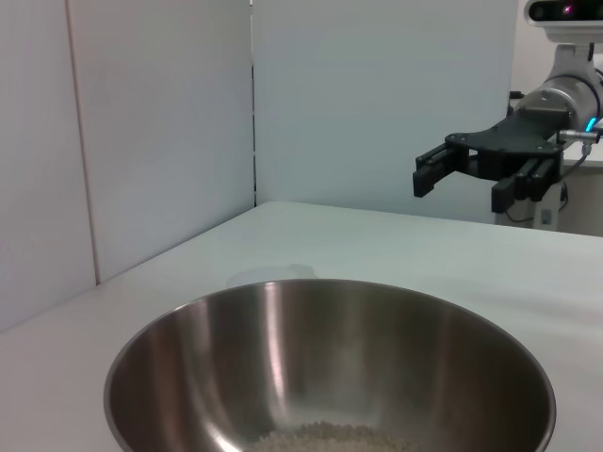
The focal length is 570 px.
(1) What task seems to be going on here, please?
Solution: A robot seems to be getting ready to scoop or pour a grainy material, though it isn't clear which.
(2) Is it the case that the spot at (232,237) lies farther from the camera than the spot at (480,439)?
Solution: Yes
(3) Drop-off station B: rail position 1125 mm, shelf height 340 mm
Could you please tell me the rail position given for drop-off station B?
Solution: The rail position given for drop-off station B is 1125 mm.
(4) Could you figure out which of the spot at (562,331) and the spot at (372,178) is farther away?
Solution: The spot at (372,178)
(5) Given the spot at (413,104) and the tabletop at (528,265), return the one farther from the camera.
Solution: The spot at (413,104)
(6) I'd like the distance from the camera to the bowl at (330,368). Report lengths in m.
Solution: 0.395 m
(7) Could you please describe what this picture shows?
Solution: A large shiny metal bowl with some pale, grainy material in the bottom sits on a white surface, with pale panels behind it and a robot arm with a black gripper at the right.
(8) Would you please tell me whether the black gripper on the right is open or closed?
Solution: It is open.
